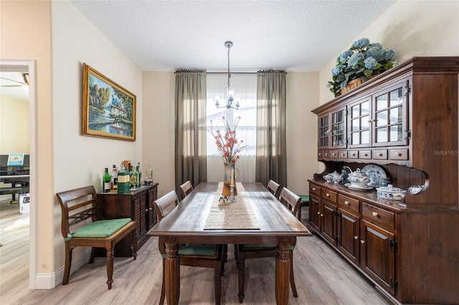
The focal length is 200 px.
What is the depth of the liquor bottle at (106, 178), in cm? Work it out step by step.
Edge pixels: (106, 167), (106, 192)
True size ≈ 33.4 cm
Apparent size = 192 - 167 = 25 px
Depth = focal length × true size / apparent size = 200 × 33.4 / 25 = 267.2 cm
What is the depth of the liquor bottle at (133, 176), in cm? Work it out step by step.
Edge pixels: (133, 167), (133, 188)
True size ≈ 31.4 cm
Apparent size = 188 - 167 = 21 px
Depth = focal length × true size / apparent size = 200 × 31.4 / 21 = 299.0 cm
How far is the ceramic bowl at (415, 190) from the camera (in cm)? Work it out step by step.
Edge pixels: (407, 190), (422, 188)
True size ≈ 13.7 cm
Apparent size = √((422 - 407)² + (190 - 188)²) = 15 px
Depth = focal length × true size / apparent size = 200 × 13.7 / 15 = 182.7 cm
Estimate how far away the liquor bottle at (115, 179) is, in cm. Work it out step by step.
Edge pixels: (114, 164), (114, 189)
True size ≈ 35.3 cm
Apparent size = 189 - 164 = 25 px
Depth = focal length × true size / apparent size = 200 × 35.3 / 25 = 282.4 cm
